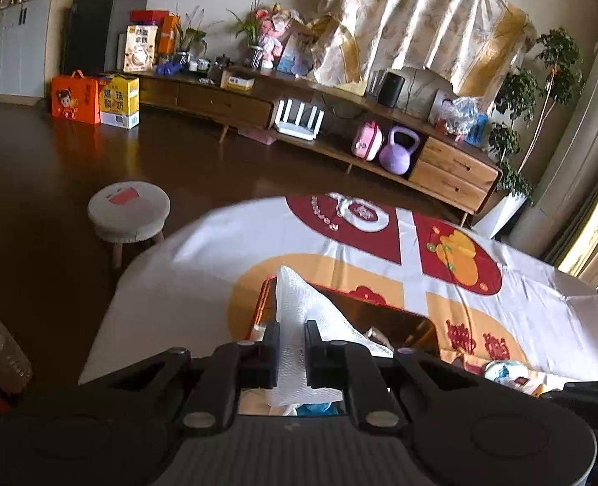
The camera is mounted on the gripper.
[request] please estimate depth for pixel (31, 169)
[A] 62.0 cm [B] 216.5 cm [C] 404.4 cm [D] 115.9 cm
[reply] [D]
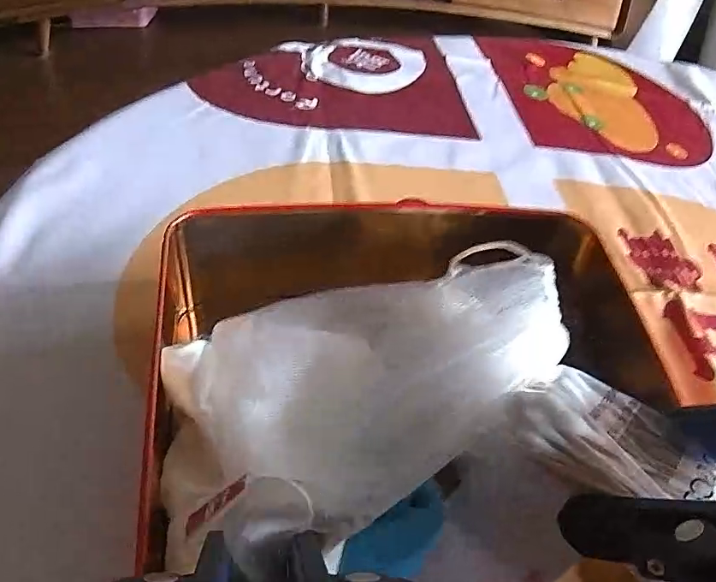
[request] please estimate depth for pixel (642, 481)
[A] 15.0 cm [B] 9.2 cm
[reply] [A]
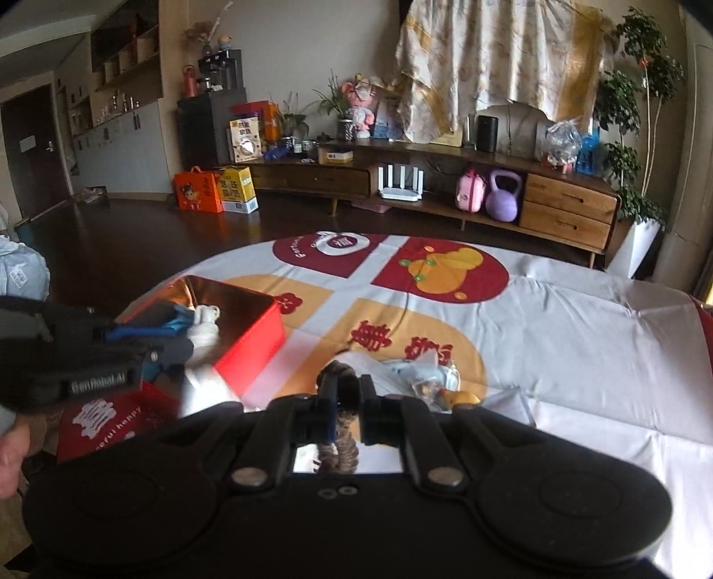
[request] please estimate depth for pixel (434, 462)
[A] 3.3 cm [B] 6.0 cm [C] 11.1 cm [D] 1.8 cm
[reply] [B]
